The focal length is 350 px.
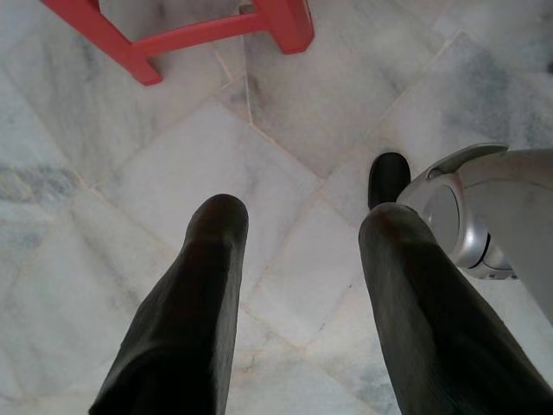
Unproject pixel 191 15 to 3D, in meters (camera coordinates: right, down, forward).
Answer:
(-0.157, -0.348, 0.628)

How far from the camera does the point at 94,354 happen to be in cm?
74.2

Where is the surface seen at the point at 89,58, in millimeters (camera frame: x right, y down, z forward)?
(-364, -287, 668)

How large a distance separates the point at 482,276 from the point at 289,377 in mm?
515

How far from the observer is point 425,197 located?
331mm

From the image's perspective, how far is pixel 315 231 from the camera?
0.642 meters

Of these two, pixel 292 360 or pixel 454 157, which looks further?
pixel 292 360

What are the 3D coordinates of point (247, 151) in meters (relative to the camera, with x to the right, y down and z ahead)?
(-0.056, -0.102, 0.646)

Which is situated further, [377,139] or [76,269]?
[76,269]

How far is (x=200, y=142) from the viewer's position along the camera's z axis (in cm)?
65.5

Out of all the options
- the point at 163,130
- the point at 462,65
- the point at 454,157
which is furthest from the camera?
the point at 163,130

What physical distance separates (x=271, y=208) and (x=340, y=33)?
1.094 ft

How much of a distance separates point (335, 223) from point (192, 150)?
0.990ft

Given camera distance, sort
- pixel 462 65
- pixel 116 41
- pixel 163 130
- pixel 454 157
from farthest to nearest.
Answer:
pixel 163 130
pixel 462 65
pixel 116 41
pixel 454 157

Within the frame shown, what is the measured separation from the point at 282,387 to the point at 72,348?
0.463m

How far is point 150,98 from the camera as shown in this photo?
0.659 meters

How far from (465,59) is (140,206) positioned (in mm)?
648

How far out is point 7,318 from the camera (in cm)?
76.4

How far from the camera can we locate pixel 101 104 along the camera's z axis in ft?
2.214

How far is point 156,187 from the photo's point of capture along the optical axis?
67.7 cm

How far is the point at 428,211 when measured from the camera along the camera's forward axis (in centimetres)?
32.4

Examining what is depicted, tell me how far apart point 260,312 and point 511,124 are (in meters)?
0.560

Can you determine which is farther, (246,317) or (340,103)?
(246,317)
